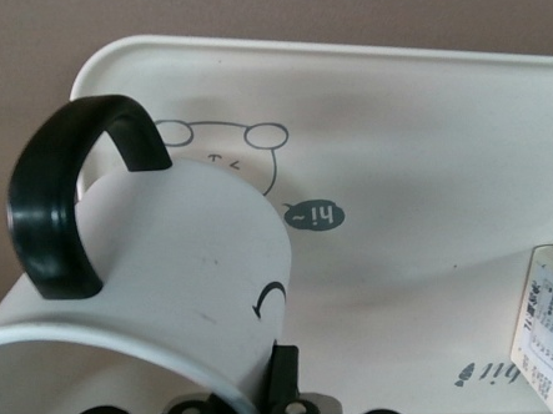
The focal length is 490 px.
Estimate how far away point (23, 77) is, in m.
0.20
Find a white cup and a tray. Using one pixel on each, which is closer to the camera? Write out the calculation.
White cup: at (185, 245), depth ≈ 13.9 cm
Tray: at (415, 170), depth ≈ 22.3 cm
Depths: 13.9 < 22.3
Closer: white cup
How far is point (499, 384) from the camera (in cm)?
27.2
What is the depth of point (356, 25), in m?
0.20
